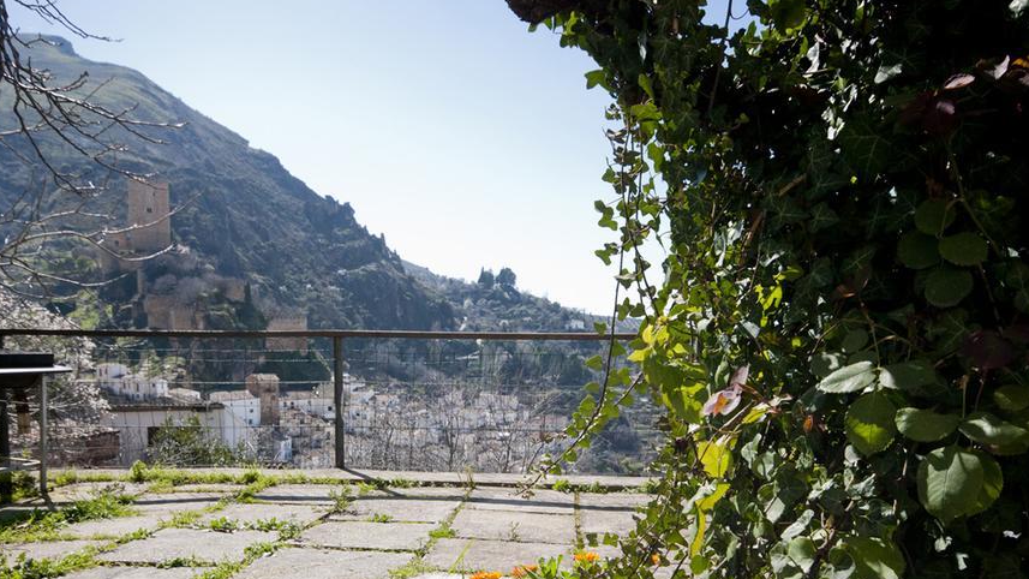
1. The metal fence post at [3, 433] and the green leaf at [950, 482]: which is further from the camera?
metal fence post
